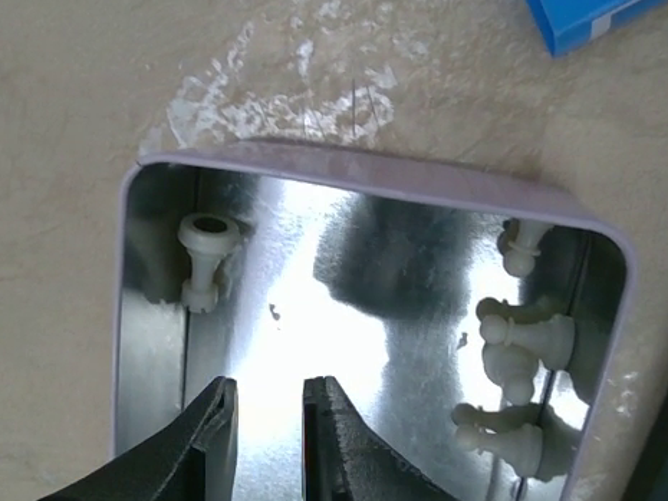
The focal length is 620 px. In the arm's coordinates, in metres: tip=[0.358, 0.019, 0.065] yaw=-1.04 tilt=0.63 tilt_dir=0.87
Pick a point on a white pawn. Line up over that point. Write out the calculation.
White pawn: pixel (545, 338)
Going straight down, the gripper lands at: (320, 331)
Gap right in the picture ≈ 0.065 m
Gap up in the picture ≈ 0.007 m
Picture right, in the arm's axes = (cos(yaw), sin(yaw)) = (cos(-1.04), sin(-1.04)) = (0.506, -0.862)
Picture up, in the arm's axes = (-sin(yaw), cos(yaw)) = (0.862, 0.506)
Move = gap right × picture right + gap up × picture up = 0.065 × (0.506, -0.862) + 0.007 × (0.862, 0.506) = (0.039, -0.052) m
New position = tip + move = (0.358, 0.019) + (0.039, -0.052) = (0.397, -0.033) m
Distance to move = √(0.039² + (-0.052)²) = 0.065 m
Lined up already (within 0.02 m)? 0.065 ≥ 0.02, so no
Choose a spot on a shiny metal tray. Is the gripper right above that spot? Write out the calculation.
Shiny metal tray: pixel (362, 270)
Going straight down, the gripper lands at: (320, 331)
Gap right in the picture ≈ 0.013 m
Gap up in the picture ≈ 0.020 m
Picture right, in the arm's axes = (cos(yaw), sin(yaw)) = (cos(-1.04), sin(-1.04)) = (0.506, -0.862)
Picture up, in the arm's axes = (-sin(yaw), cos(yaw)) = (0.862, 0.506)
Move = gap right × picture right + gap up × picture up = 0.013 × (0.506, -0.862) + 0.020 × (0.862, 0.506) = (0.024, -0.001) m
New position = tip + move = (0.358, 0.019) + (0.024, -0.001) = (0.382, 0.018) m
Distance to move = √(0.024² + (-0.001)²) = 0.024 m
Lined up (within 0.02 m)? 0.024 ≥ 0.02, so no
